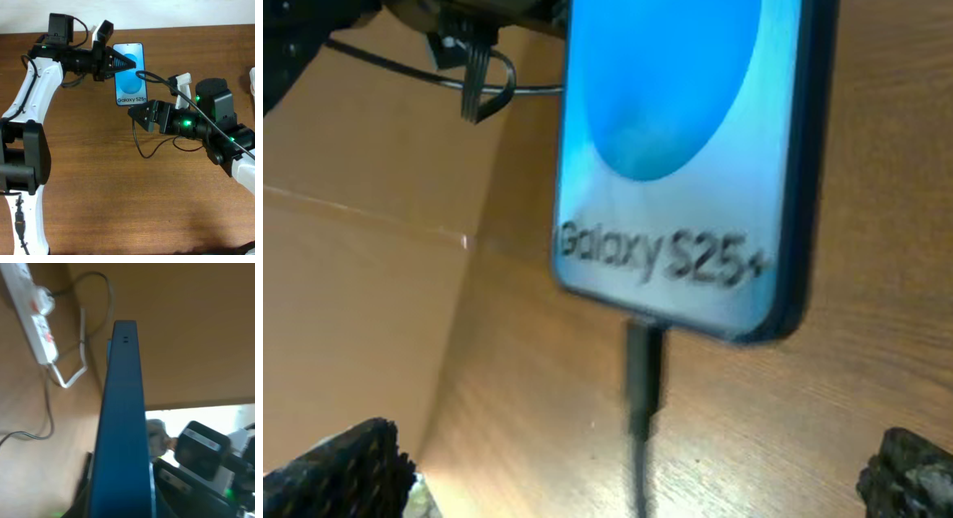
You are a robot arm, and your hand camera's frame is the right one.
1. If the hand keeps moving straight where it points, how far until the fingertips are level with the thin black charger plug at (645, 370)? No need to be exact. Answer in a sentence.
Ignoring sideways offset, the thin black charger plug at (645, 370) is ahead of the fingertips along the approach axis by 1 inch.
